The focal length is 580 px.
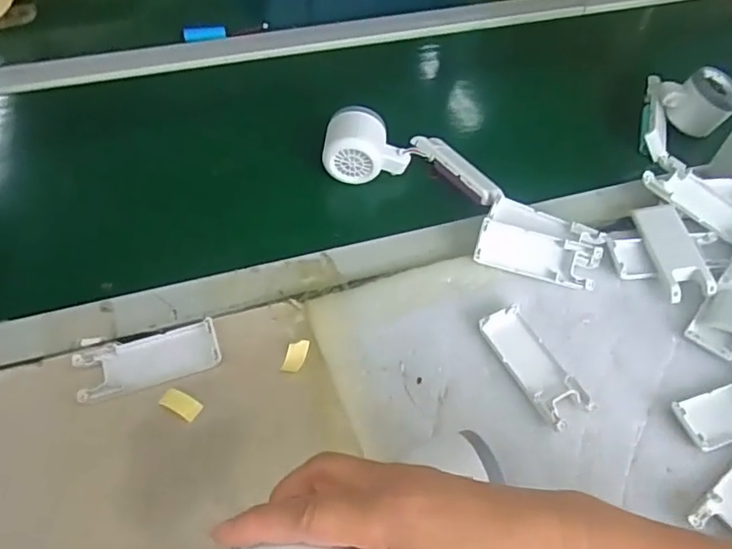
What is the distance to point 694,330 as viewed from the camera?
476 millimetres

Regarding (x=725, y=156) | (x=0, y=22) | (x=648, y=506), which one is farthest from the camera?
(x=0, y=22)

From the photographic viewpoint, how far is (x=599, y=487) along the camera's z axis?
41.1cm

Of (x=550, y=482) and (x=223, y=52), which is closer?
(x=550, y=482)

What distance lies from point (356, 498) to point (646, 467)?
0.271m

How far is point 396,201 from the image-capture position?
59.8 cm

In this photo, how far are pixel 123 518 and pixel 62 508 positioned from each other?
0.141 feet

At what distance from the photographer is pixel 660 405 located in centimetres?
44.4

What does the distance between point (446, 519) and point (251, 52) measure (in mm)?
650

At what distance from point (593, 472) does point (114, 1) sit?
837 mm

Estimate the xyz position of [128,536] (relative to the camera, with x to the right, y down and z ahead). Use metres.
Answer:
(-0.155, 0.172, 0.379)

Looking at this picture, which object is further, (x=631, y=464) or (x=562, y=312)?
(x=562, y=312)

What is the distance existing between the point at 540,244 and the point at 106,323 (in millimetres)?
372

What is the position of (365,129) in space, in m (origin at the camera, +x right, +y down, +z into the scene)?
(-0.001, -0.142, 0.562)

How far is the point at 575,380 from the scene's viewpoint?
442 mm

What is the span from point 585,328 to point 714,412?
0.362 ft

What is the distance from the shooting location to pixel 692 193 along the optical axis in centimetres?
54.4

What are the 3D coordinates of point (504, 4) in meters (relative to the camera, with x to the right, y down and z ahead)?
(0.188, -0.366, 0.779)

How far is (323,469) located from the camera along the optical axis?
0.905ft

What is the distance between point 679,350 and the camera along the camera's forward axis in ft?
1.547

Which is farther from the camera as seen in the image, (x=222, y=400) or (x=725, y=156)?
(x=725, y=156)

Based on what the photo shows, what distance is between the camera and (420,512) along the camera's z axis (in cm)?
23.7

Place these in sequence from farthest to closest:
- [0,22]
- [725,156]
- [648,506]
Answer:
[0,22] > [725,156] > [648,506]
